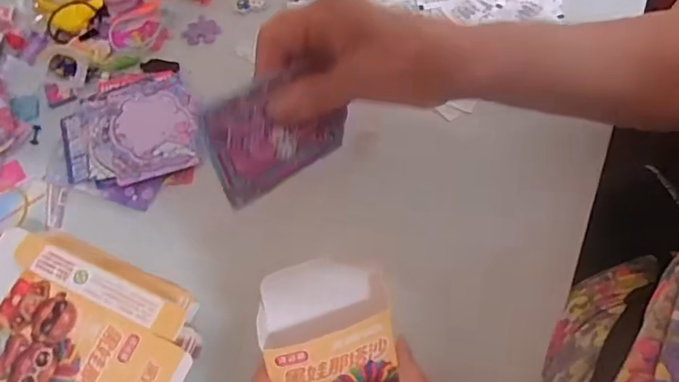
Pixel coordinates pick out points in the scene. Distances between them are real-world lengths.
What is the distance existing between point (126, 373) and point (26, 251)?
3.88 inches

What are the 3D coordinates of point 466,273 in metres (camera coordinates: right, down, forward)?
(0.097, 0.063, 0.398)

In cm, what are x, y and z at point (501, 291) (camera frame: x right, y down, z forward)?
(12.1, 7.5, 38.9)

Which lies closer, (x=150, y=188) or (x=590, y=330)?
(x=590, y=330)

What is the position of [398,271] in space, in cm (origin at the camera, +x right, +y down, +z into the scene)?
(4.7, 6.3, 40.7)

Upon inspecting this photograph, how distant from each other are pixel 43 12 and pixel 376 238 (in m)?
0.349

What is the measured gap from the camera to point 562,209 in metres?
0.379

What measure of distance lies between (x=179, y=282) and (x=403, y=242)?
17.0 cm

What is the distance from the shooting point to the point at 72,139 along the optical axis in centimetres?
39.9

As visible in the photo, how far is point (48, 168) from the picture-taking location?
1.286 feet

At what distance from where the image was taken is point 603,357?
0.923 ft

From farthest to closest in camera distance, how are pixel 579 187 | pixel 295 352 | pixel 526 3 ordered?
pixel 526 3
pixel 579 187
pixel 295 352

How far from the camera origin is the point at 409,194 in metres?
0.406

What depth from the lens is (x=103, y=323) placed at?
0.959 feet

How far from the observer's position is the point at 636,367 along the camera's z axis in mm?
244

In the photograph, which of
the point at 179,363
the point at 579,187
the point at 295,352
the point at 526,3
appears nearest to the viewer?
the point at 295,352

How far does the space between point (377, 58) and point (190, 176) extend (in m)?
0.182

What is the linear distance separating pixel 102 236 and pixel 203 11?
0.210m

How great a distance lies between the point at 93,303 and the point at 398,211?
0.223 meters

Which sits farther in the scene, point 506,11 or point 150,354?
point 506,11

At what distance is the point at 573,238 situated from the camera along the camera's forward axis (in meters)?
0.376

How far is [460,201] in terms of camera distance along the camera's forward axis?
39.9cm

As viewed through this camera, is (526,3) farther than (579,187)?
Yes
